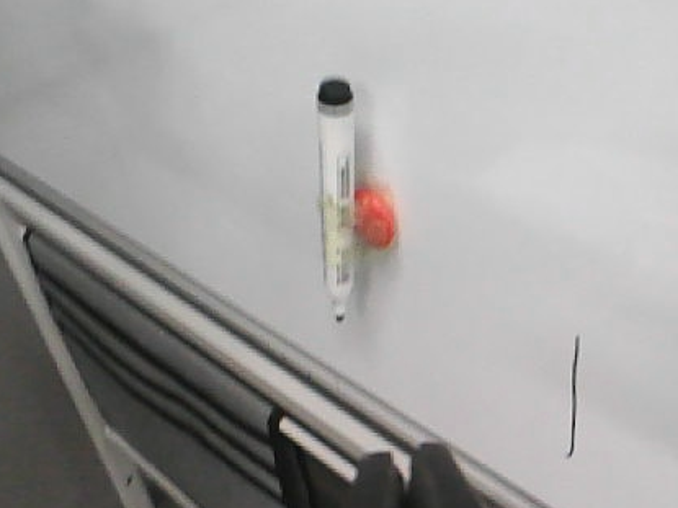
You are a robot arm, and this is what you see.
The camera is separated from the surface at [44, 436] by 1.179 m.
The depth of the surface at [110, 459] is 1.143 m.
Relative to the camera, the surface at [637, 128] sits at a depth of 0.254 m.
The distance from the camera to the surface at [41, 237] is 0.835 m.
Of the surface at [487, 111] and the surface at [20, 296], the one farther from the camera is the surface at [20, 296].
